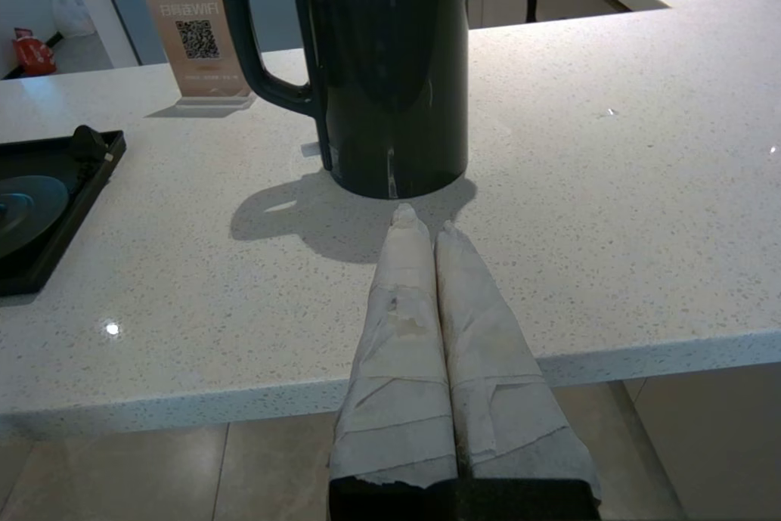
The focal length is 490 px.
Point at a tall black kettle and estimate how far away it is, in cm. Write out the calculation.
Pixel: (382, 97)
Edge pixels: (264, 99), (466, 99)
Size in pixels = 466 − 264 = 202 px
Actual size ≈ 17.1 cm
Distance from the camera = focal length × actual size / size in pixels = 490 × 17.1 / 202 = 41.5 cm
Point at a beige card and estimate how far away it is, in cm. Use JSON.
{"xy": [201, 38], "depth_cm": 56.9}
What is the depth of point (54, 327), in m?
0.36
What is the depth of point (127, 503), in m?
1.10
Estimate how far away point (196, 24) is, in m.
0.56
